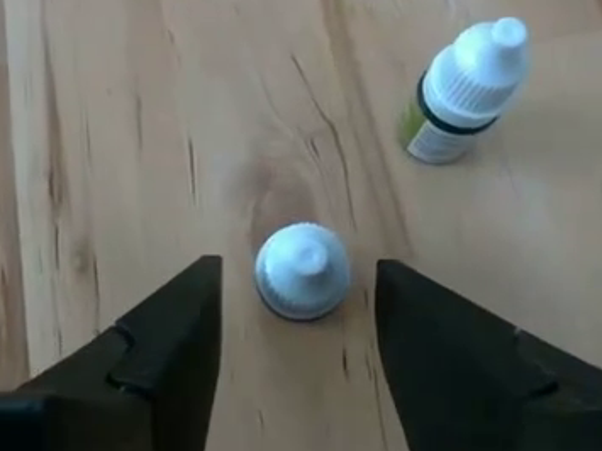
Operator: On the image's horizontal axis, does the small bottle at 479,68 fall left or right of the white cap at 301,263?
Robot: right
Operator: Using the small bottle at 479,68 as the anchor, which vertical direction in the image is the white cap at 301,263? Answer up or down.
Robot: down
Operator: Hey, quick question: would the small bottle at 479,68 be too wide for the gripper if the fingers open to 1.6 in? (yes/no)
Robot: no
